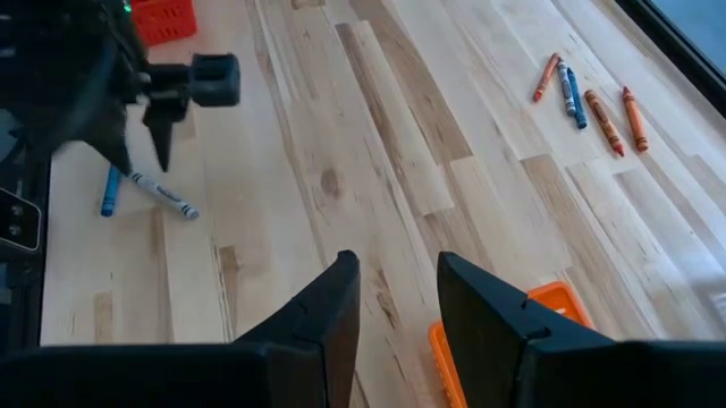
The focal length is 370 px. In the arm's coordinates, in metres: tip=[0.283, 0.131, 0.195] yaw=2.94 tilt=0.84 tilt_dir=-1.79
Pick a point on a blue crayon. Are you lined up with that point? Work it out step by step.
Blue crayon: pixel (581, 119)
Where the gripper would land if it went straight down: (377, 346)
Offset right in the picture ≈ 0.229 m
Offset up in the picture ≈ 0.241 m
Picture right, in the arm's axes = (cos(yaw), sin(yaw)) = (cos(2.94), sin(2.94)) = (-0.980, 0.200)
Picture up, in the arm's axes = (-sin(yaw), cos(yaw)) = (-0.200, -0.980)
Move = offset right · picture right + offset up · picture up = 0.229 · (-0.980, 0.200) + 0.241 · (-0.200, -0.980) = (-0.273, -0.190) m
New position = tip + move = (0.283, 0.131) + (-0.273, -0.190) = (0.010, -0.059) m
Length of the move = √((-0.273)² + (-0.190)²) = 0.333 m
Lined up (within 0.02 m)? 0.333 ≥ 0.02, so no
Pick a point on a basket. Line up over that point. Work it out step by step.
Basket: pixel (165, 20)
Where the gripper would land if it went straight down: (377, 346)
Offset right in the picture ≈ -0.239 m
Offset up in the picture ≈ 0.333 m
Picture right, in the arm's axes = (cos(yaw), sin(yaw)) = (cos(2.94), sin(2.94)) = (-0.980, 0.200)
Picture up, in the arm's axes = (-sin(yaw), cos(yaw)) = (-0.200, -0.980)
Move = offset right · picture right + offset up · picture up = -0.239 · (-0.980, 0.200) + 0.333 · (-0.200, -0.980) = (0.168, -0.374) m
New position = tip + move = (0.283, 0.131) + (0.168, -0.374) = (0.451, -0.243) m
Length of the move = √(0.168² + (-0.374)²) = 0.410 m
Lined up before moving (within 0.02 m)? 0.410 ≥ 0.02, so no
